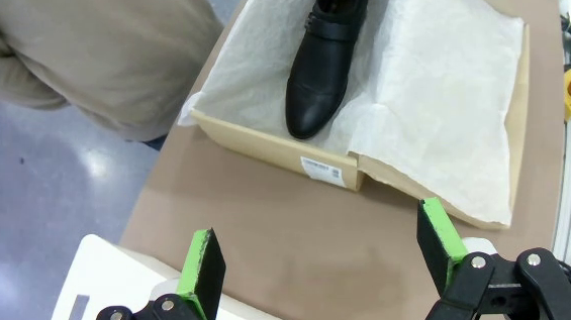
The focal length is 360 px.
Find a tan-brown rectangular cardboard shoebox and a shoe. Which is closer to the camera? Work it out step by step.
Tan-brown rectangular cardboard shoebox: at (284, 152), depth: about 42.7 cm
Shoe: at (315, 89), depth: about 47.0 cm
Compare the depths: 42.7 < 47.0
Closer: tan-brown rectangular cardboard shoebox
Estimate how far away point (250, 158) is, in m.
0.52
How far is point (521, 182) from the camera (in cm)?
44.6
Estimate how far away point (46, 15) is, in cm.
39.8
